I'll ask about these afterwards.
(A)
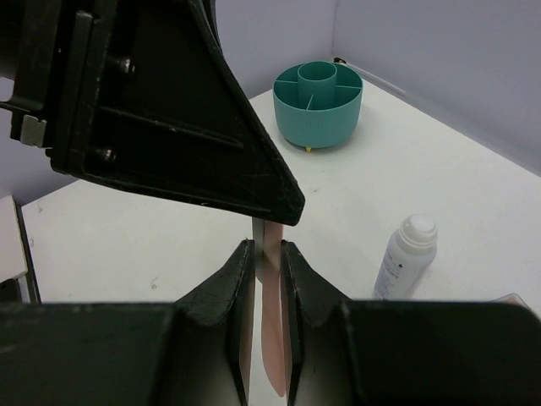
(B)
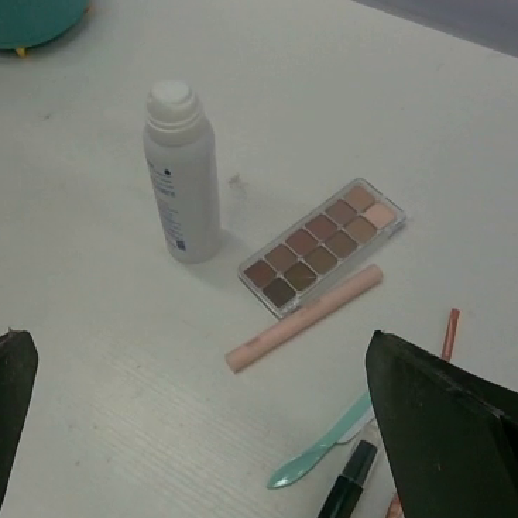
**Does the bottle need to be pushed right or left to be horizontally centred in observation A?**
left

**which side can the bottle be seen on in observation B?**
left

